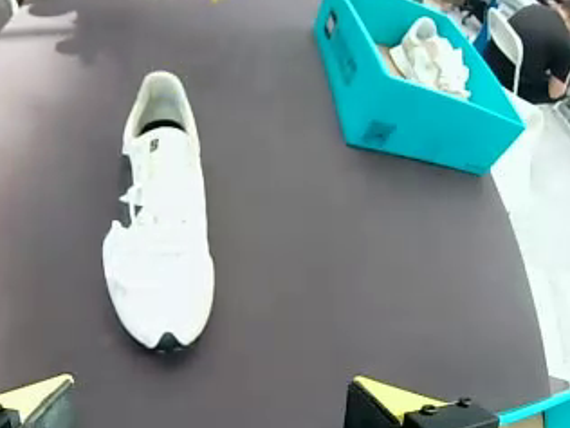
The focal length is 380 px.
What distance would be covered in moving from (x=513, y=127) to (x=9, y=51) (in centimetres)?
88.1

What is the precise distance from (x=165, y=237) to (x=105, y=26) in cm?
52.7

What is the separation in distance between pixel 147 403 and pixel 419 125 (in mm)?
512

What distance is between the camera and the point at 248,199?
46.6 centimetres

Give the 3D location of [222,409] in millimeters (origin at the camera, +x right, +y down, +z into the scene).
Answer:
(-54, 186, 326)

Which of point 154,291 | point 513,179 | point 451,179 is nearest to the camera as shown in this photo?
point 154,291

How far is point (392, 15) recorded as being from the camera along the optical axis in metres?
0.746

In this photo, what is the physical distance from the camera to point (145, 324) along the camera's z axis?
0.977ft

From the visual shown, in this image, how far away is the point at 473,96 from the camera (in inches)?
26.39

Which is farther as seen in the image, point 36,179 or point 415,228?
point 415,228

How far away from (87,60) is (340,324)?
0.558m

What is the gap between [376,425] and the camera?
0.296 feet

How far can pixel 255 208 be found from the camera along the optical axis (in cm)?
46.2

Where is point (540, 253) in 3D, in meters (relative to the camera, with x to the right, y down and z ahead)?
(1.020, 0.126, 1.248)

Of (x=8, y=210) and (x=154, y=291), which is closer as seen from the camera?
(x=154, y=291)

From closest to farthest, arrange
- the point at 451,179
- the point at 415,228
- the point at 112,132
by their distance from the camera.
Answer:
the point at 112,132 < the point at 415,228 < the point at 451,179

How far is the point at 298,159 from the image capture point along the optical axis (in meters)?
0.528

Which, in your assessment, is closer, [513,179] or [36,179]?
[36,179]

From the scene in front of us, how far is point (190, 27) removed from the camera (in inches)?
25.85

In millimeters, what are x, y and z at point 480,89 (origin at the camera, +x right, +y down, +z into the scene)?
(393, -246, 651)

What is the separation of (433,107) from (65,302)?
53.5 centimetres

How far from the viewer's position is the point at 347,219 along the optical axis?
49.5cm

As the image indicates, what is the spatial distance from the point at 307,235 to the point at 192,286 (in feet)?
0.594
